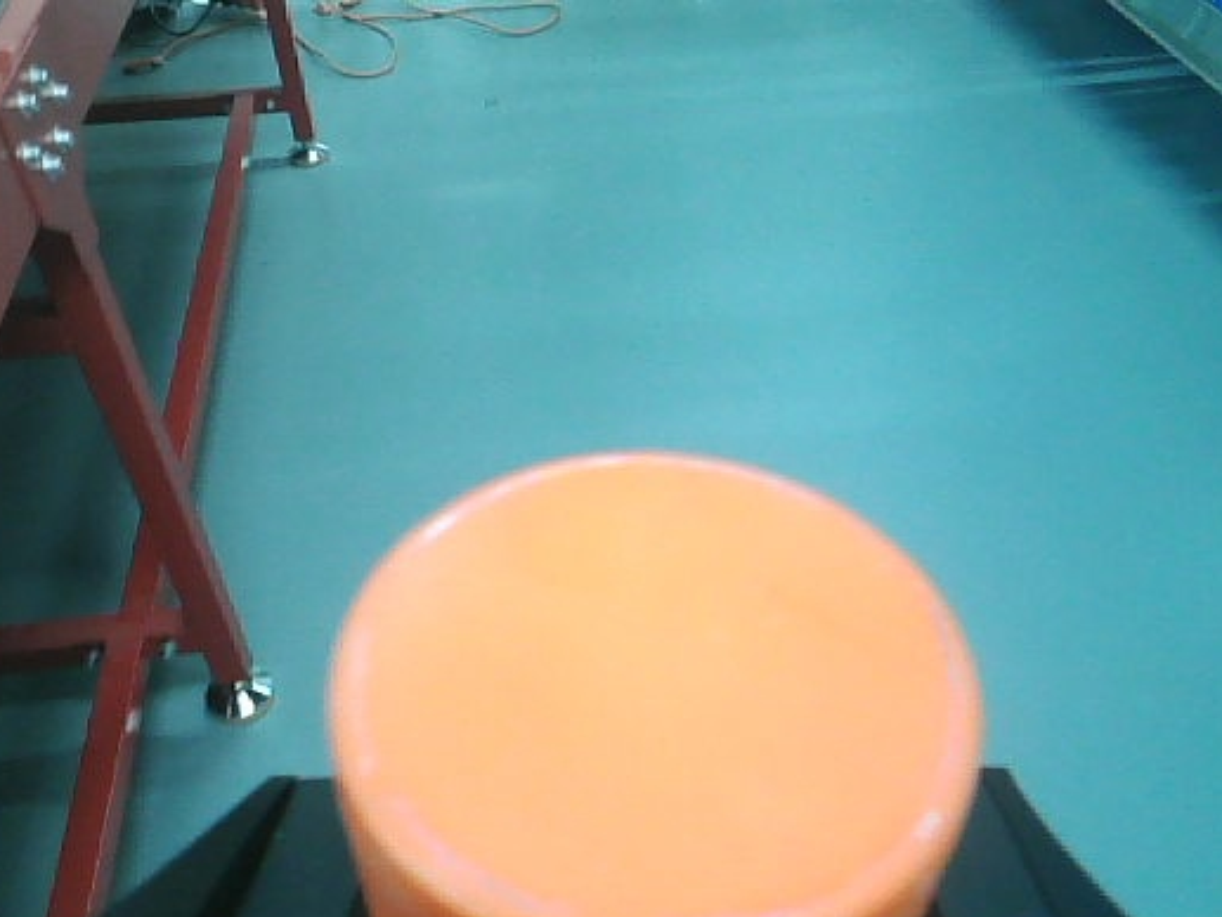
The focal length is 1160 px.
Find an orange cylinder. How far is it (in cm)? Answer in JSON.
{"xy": [655, 688], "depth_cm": 9.9}
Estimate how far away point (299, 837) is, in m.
0.111
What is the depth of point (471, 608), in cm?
10.2
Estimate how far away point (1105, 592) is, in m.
1.506
